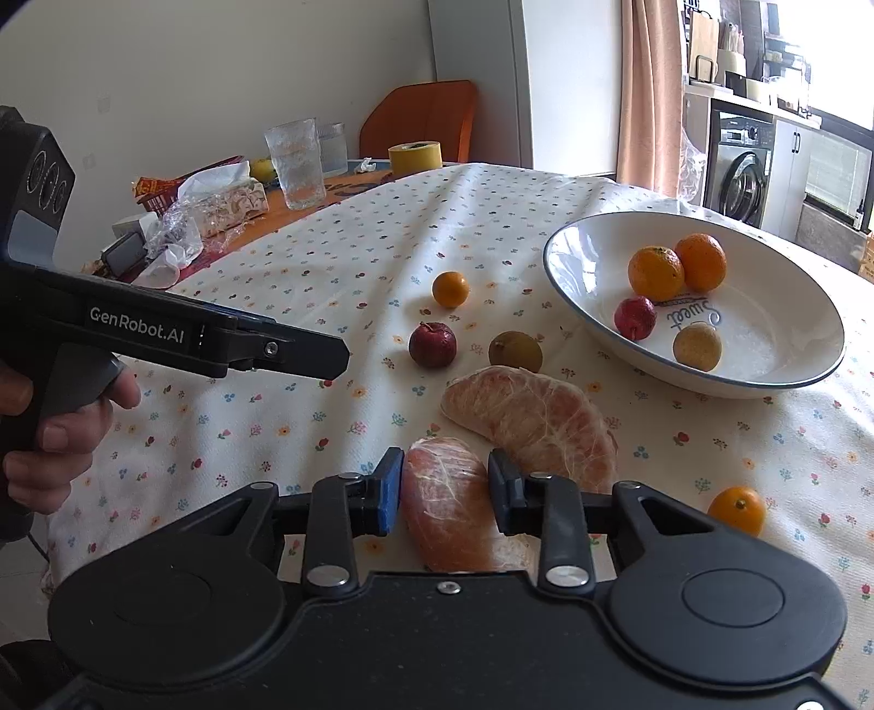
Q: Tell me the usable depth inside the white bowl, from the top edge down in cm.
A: 3.4
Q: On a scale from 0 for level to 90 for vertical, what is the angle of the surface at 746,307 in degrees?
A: 14
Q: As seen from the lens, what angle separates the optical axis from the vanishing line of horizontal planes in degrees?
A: 39
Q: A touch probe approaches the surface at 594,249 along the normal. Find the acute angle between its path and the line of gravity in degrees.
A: 41
